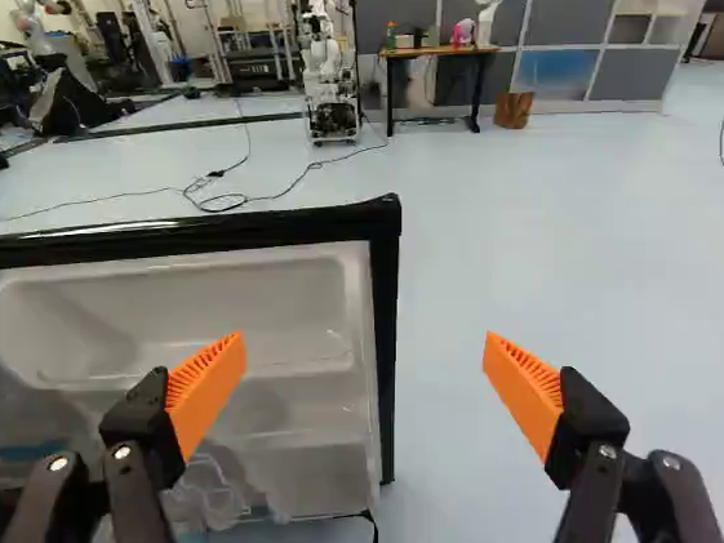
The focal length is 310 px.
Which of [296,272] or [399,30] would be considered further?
[399,30]

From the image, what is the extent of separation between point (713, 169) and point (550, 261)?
1966 mm

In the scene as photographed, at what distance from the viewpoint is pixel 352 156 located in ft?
8.99

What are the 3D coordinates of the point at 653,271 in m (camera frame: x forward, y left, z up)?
(1.397, -1.356, 0.000)

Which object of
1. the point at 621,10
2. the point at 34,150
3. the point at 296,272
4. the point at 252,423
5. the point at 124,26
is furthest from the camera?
the point at 124,26

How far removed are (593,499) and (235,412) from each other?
43.9 cm

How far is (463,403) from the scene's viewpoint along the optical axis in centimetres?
96.8

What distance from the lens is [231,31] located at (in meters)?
5.22

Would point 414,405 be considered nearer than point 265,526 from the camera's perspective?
No

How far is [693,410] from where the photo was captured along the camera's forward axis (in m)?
0.91

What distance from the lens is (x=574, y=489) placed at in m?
0.09

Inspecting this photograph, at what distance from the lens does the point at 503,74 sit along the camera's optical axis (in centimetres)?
313.7

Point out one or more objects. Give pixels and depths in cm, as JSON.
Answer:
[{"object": "pale floor", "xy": [483, 219], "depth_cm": 181.8}]

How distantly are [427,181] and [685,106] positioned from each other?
12.649 ft

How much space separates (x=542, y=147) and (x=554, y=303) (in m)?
1.99

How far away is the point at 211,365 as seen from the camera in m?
0.15

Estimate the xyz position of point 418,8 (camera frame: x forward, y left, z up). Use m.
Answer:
(2.818, -0.528, 2.449)

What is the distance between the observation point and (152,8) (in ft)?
19.30
